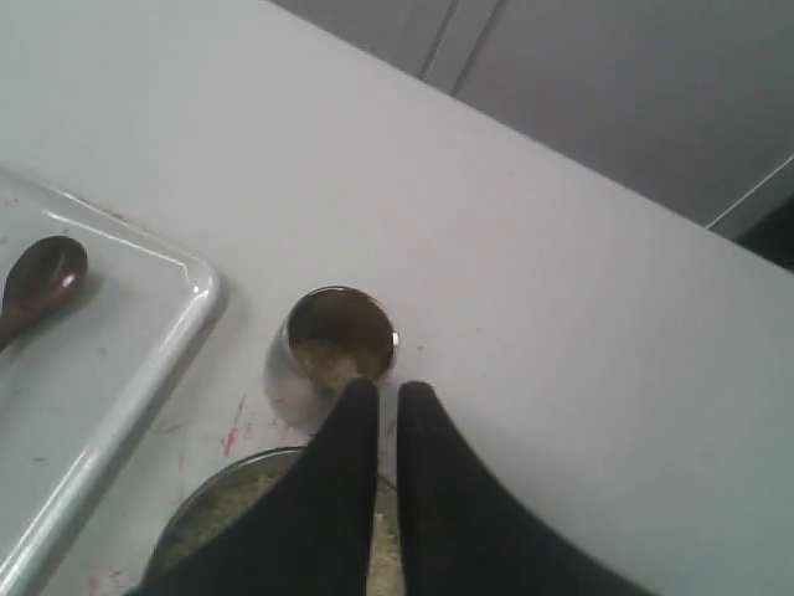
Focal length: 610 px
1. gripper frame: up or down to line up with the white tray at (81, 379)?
down
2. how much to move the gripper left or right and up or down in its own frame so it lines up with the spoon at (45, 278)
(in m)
0.202 to the left; 0.058 down
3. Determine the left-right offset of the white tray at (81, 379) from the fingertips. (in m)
0.177 to the left
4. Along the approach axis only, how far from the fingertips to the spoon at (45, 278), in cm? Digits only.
23.9
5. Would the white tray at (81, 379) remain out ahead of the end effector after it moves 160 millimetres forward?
Yes
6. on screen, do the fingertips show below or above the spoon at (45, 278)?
Below
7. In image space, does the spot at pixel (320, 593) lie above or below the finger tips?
Below
